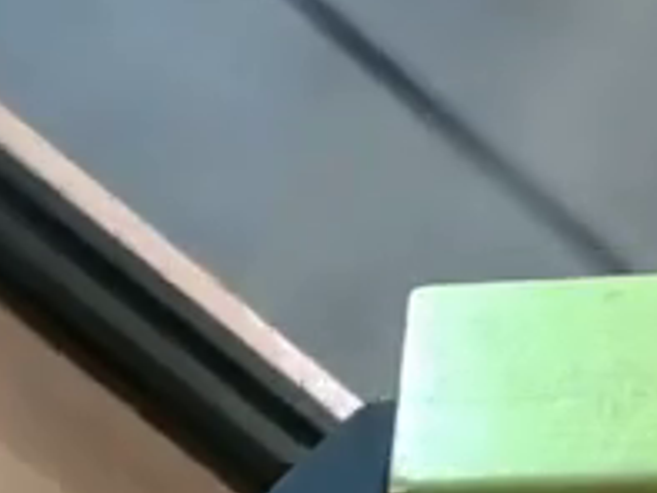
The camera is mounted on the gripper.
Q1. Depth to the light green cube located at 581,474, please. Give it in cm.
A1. about 8 cm

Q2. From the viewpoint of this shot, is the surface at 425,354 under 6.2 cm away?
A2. no

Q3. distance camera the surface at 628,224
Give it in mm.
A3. about 1970 mm

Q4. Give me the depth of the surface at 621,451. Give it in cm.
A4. about 8 cm

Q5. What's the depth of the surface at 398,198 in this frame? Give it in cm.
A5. about 168 cm

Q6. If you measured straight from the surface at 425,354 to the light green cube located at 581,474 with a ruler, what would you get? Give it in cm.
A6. about 2 cm

